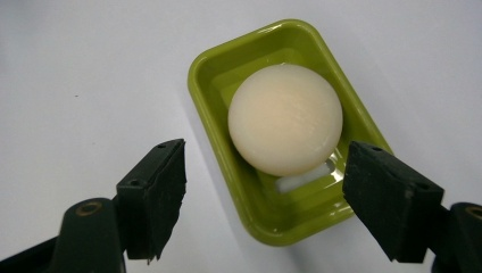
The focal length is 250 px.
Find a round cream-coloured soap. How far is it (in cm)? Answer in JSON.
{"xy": [285, 118], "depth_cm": 13.6}
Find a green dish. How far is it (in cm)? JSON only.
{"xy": [216, 73], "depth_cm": 17.7}
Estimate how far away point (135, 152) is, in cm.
18.6
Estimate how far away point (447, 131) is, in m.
0.17
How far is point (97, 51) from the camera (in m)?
0.21
